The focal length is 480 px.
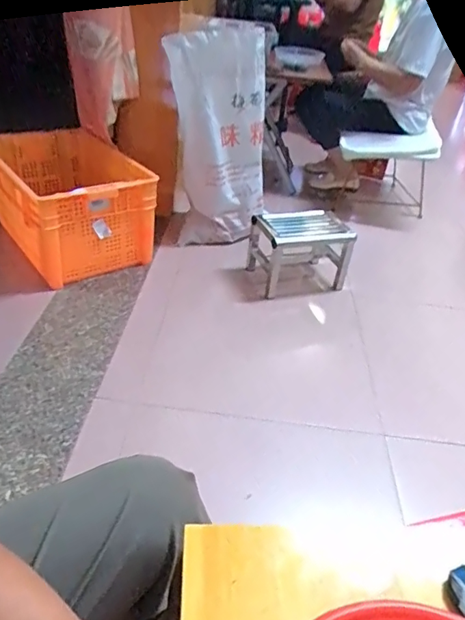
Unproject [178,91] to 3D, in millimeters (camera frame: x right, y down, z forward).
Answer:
(-196, -798, 1747)

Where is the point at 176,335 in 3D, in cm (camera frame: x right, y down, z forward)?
(-15.4, 7.1, 132.2)

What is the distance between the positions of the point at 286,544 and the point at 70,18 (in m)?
1.99

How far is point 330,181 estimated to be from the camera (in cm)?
239.5

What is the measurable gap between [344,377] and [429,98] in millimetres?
1436

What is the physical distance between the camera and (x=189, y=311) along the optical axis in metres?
1.50

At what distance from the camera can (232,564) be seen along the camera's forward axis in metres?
0.37

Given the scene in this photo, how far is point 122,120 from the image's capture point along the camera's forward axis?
2011mm

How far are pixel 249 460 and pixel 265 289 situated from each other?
0.68m

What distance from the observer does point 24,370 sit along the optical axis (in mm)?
1207

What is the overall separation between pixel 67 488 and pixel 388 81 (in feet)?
7.09

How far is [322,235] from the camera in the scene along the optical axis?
5.622 feet

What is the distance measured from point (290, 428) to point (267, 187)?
1.76 metres

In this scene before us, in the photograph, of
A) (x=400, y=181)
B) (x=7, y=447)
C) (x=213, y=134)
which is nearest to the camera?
(x=7, y=447)

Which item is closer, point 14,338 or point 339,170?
point 14,338

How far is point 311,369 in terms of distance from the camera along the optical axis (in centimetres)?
135.1

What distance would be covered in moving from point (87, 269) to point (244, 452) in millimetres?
916

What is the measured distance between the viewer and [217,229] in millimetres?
1790

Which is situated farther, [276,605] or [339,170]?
[339,170]

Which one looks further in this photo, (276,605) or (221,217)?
(221,217)

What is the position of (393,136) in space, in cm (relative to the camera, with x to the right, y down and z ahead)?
(70.3, -75.7, 208.8)

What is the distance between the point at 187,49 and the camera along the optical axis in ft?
5.29

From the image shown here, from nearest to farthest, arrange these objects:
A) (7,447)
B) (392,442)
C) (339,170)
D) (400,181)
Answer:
(7,447) → (392,442) → (339,170) → (400,181)
